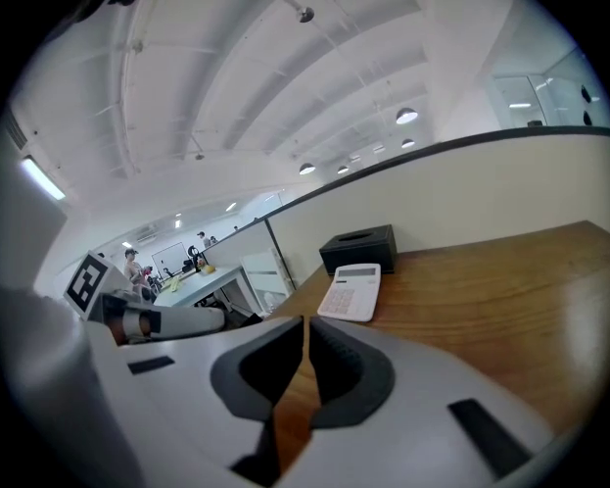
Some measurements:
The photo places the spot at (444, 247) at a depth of 32.2 centimetres.
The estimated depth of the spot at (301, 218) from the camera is 59.3 centimetres.
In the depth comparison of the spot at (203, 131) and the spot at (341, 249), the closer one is the spot at (341, 249).
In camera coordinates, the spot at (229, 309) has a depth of 196.0 centimetres.
